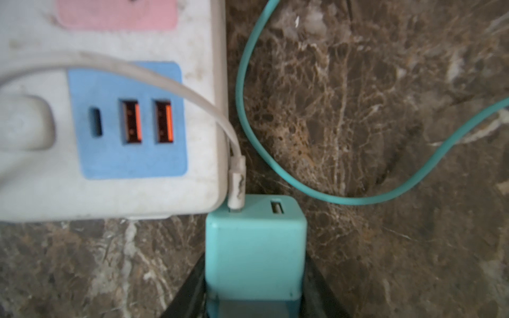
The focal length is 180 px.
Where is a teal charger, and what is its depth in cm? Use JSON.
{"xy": [255, 239], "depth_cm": 6.6}
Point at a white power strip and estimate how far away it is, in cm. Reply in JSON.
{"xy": [50, 189], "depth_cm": 6.0}
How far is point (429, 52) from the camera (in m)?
0.09
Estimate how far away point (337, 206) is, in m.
0.10
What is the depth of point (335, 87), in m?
0.09
